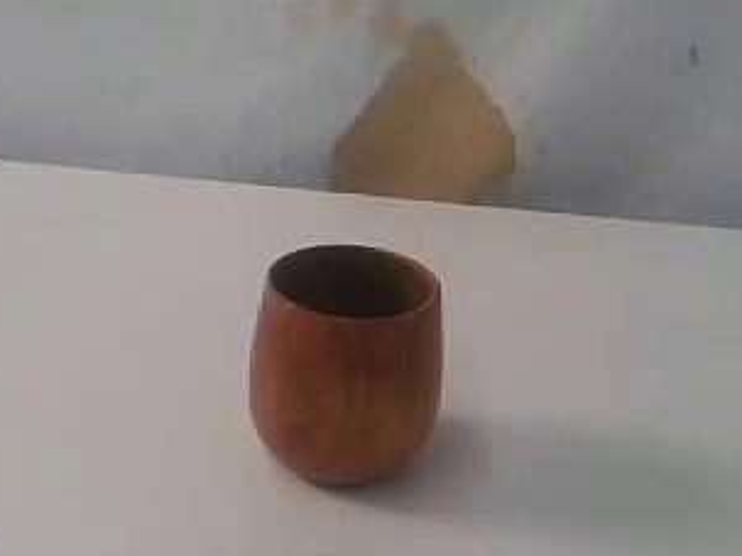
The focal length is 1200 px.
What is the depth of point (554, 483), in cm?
47.1
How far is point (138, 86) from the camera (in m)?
0.747
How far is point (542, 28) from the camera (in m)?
0.701
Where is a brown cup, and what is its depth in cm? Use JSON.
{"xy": [344, 358], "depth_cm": 42.2}
